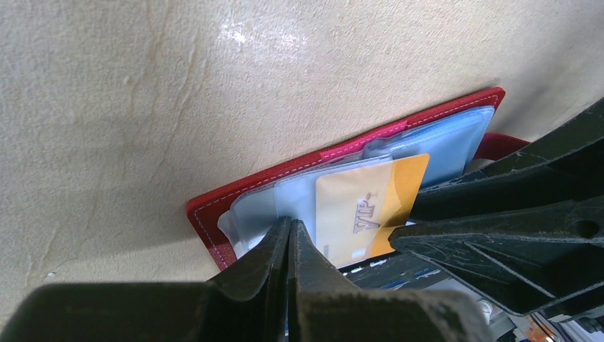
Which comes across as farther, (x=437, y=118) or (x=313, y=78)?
(x=437, y=118)

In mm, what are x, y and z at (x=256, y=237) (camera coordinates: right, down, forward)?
(-23, 29, 140)

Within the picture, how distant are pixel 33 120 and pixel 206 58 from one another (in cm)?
4.4

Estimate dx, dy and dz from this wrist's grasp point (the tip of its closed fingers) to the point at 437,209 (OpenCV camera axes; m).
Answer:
(0.081, -0.004, 0.022)

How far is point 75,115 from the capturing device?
3.06 inches

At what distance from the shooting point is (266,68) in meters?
0.09

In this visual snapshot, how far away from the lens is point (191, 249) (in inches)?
5.36

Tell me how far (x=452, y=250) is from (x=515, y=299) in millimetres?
44

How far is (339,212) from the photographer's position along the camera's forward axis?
0.15m

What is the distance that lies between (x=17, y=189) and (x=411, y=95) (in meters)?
0.14

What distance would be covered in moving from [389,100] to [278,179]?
57 millimetres

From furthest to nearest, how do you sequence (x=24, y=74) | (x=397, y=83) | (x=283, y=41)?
1. (x=397, y=83)
2. (x=283, y=41)
3. (x=24, y=74)

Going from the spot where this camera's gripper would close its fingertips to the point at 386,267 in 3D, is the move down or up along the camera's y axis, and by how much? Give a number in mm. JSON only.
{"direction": "down", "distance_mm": 59}

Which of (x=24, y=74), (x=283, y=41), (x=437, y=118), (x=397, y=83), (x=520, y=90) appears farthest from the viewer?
(x=520, y=90)

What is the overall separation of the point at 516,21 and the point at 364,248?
0.13m

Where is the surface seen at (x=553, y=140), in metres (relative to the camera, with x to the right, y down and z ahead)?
(0.124, -0.017, 0.152)

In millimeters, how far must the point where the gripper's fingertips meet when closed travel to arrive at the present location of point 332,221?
22

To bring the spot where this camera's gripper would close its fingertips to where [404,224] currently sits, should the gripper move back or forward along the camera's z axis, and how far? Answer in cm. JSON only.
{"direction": "forward", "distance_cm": 2.8}

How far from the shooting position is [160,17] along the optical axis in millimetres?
72

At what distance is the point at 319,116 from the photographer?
0.12m

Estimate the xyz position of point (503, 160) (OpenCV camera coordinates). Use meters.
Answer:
(0.104, -0.007, 0.160)

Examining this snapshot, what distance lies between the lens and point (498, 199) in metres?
0.16

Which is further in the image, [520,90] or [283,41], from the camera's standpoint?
[520,90]

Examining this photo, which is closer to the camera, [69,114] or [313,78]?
[69,114]

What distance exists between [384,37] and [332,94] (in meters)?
0.03

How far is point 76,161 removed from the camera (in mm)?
86

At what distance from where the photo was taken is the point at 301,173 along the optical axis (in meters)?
0.13
